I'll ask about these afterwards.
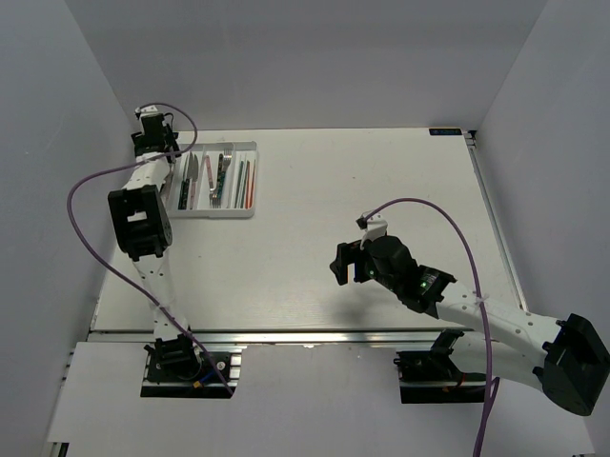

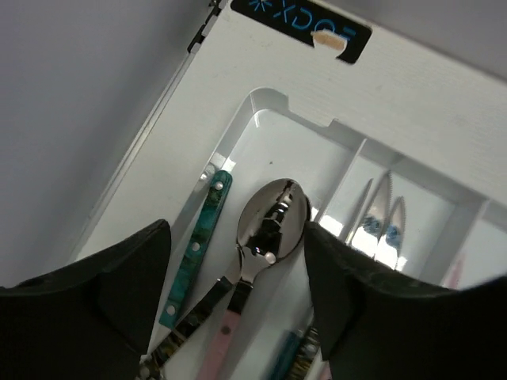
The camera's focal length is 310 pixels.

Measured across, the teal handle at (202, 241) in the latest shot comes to 1.3 cm.
